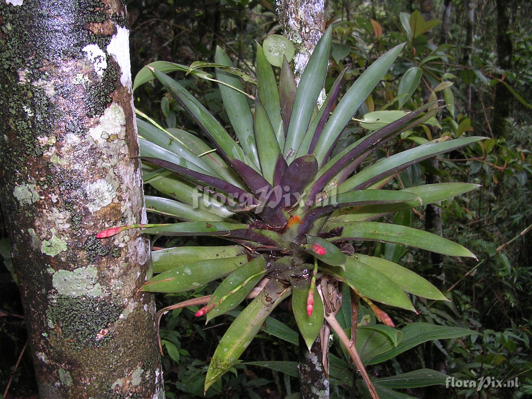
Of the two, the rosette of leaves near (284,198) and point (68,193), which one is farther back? The rosette of leaves near (284,198)
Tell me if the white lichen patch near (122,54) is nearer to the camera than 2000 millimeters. Yes
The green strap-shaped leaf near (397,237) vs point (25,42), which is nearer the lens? Point (25,42)
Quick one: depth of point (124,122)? 687 millimeters
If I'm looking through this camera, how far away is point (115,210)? 684 millimeters
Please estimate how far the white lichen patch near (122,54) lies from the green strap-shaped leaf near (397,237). 490 millimeters
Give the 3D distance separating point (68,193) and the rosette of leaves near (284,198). 322 millimeters
